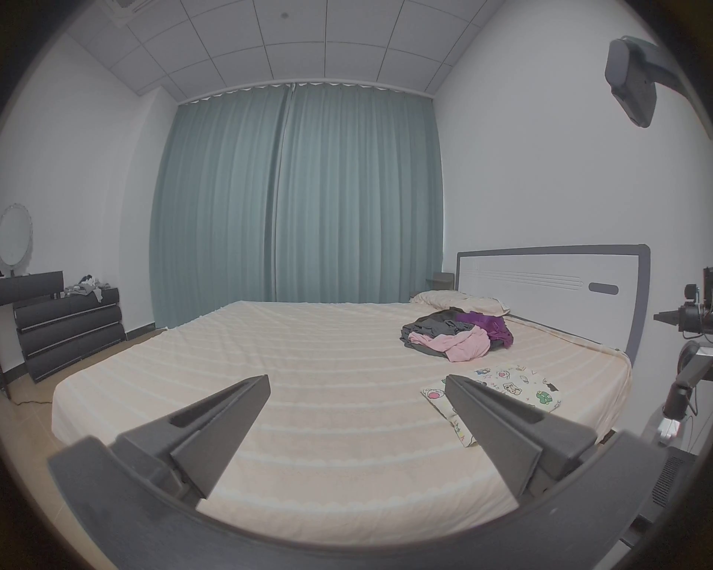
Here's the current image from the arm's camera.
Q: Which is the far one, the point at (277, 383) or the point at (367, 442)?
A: point at (277, 383)
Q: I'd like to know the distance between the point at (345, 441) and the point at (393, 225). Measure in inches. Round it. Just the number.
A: 72
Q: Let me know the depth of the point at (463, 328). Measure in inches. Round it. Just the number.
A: 28
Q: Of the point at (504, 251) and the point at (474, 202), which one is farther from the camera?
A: point at (474, 202)
